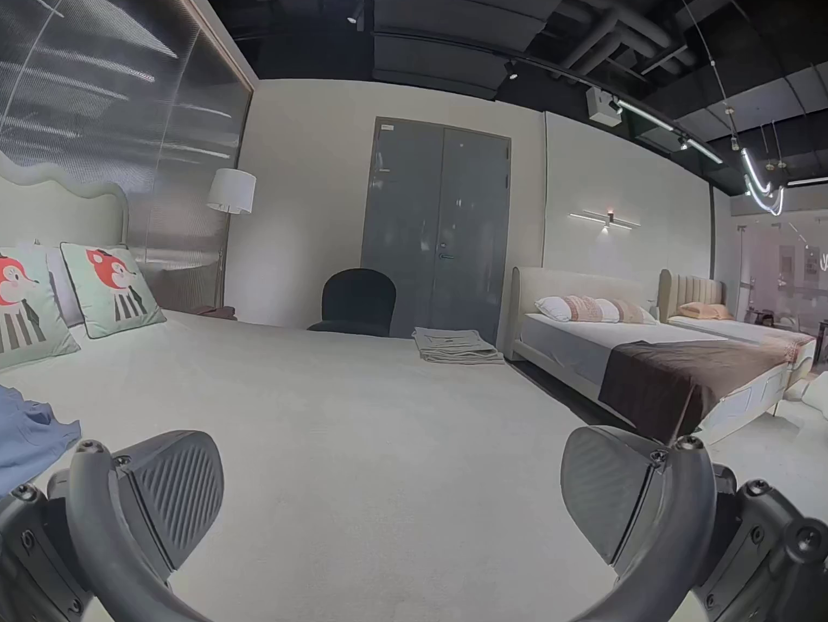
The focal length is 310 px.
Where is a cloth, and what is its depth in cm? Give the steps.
Pixel: (438, 345)
Endpoints: (416, 344), (495, 348)
Span in pixels = sqrt((495 - 416)^2 + (348 - 344)^2) = 79 px
Real span ≈ 29.7 cm
Distance from the camera = focal length * real span / span in pixels = 310 * 29.7 / 79 = 116.5 cm
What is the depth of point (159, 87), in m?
1.34
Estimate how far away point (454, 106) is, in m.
2.86
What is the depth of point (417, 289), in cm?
293.9
